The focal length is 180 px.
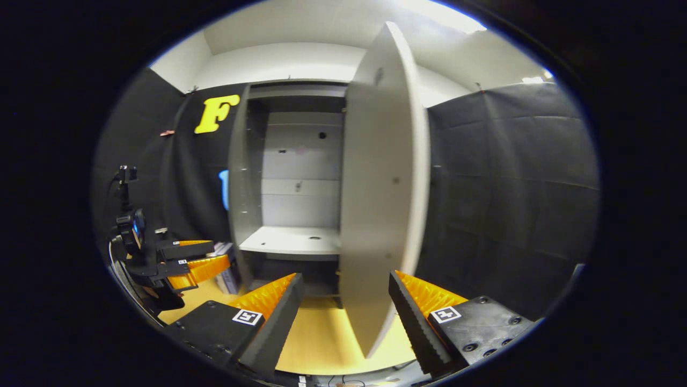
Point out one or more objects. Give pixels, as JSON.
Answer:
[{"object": "table", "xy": [322, 338]}, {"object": "door", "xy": [381, 215]}]

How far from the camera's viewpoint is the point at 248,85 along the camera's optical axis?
38.6 centimetres

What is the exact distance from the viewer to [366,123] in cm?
33.0

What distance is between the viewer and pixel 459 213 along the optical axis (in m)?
0.84

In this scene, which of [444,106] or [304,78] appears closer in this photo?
[304,78]

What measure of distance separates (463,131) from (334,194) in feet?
3.01

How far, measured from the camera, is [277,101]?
1.695 feet

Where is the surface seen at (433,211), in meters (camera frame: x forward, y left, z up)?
(1.015, -0.586, -0.102)

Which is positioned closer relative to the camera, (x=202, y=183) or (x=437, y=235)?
(x=202, y=183)

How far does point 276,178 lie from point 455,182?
993 mm

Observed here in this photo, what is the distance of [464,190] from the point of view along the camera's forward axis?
2.690 ft

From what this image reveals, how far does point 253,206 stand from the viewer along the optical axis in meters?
0.59

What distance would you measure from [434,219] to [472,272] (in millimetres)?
472

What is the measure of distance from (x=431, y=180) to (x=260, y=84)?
1127 millimetres

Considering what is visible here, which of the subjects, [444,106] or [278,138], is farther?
[444,106]

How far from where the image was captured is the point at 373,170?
0.30 meters

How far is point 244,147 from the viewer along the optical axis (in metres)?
0.47

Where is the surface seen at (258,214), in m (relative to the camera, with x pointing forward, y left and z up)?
(0.651, 0.359, -0.080)
